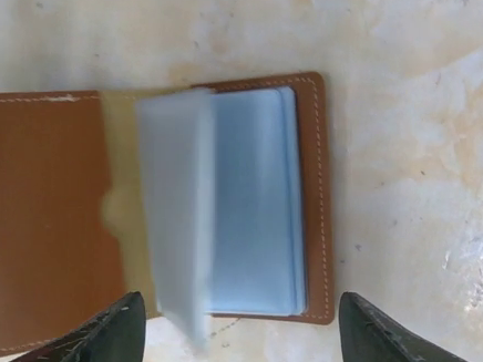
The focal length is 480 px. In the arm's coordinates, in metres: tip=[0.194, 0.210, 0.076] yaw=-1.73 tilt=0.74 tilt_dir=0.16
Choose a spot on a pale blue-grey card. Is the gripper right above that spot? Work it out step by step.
Pale blue-grey card: at (255, 214)
Spot straight below the gripper: (277, 265)
Offset right in the picture: about -0.009 m
Offset up in the picture: about 0.021 m
Picture right, in the arm's axes = (cos(yaw), sin(yaw)) = (cos(-1.73), sin(-1.73)) = (-0.159, -0.987)
Picture up, in the arm's axes = (-sin(yaw), cos(yaw)) = (0.987, -0.159)
Move = offset right * picture right + offset up * picture up = -0.009 * (-0.159, -0.987) + 0.021 * (0.987, -0.159) = (0.022, 0.006) m
Target = tip + move = (0.194, 0.210) + (0.022, 0.006) = (0.216, 0.216) m
Length of the move = sqrt(0.022^2 + 0.006^2) = 0.023 m
Lined up (within 0.02 m)? 0.023 >= 0.02, so no
